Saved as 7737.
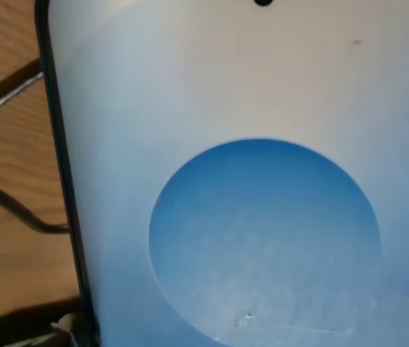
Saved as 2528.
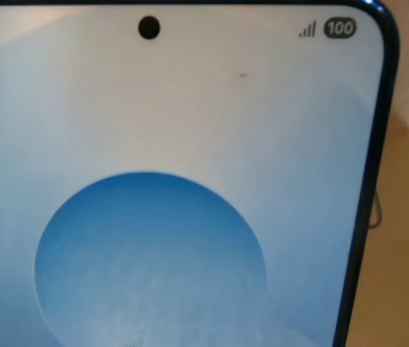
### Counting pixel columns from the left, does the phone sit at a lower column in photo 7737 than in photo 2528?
no

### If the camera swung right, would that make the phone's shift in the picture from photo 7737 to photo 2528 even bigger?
yes

